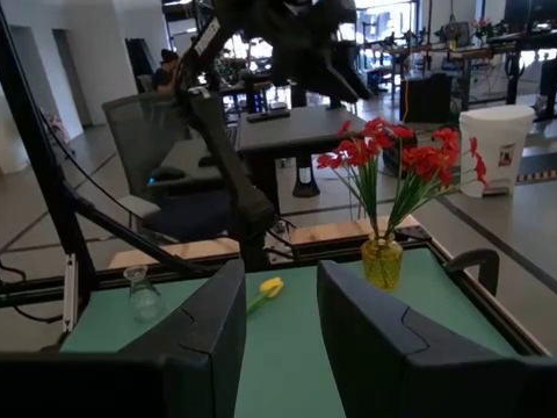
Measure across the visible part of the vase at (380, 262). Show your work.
Physical size ≈ 6.4 cm
Opposite edges: (363, 262), (400, 262)
Size in pixels = 400 − 363 = 37 px
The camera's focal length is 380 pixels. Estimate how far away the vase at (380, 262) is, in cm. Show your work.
Depth = focal length × physical size / size in pixels = 380 × 6.4 / 37 = 65.7 cm
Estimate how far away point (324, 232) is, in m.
0.908
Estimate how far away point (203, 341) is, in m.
0.061
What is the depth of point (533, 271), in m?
2.034
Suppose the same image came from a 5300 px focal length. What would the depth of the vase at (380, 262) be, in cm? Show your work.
Depth = focal length × physical size / size in pixels = 5300 × 6.4 / 37 = 916.8 cm
